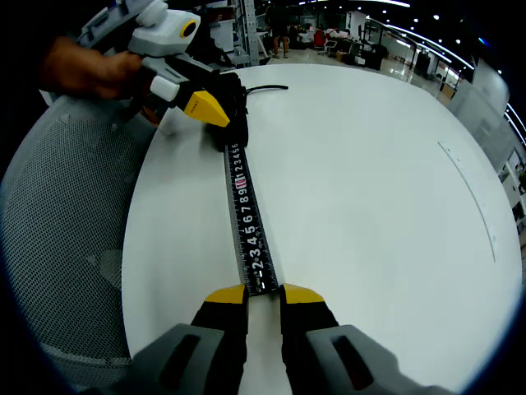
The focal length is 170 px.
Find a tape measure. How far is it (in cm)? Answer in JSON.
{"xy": [255, 259], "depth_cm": 12.5}
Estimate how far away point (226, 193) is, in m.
0.17
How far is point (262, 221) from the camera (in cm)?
15.7
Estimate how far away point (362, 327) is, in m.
0.10
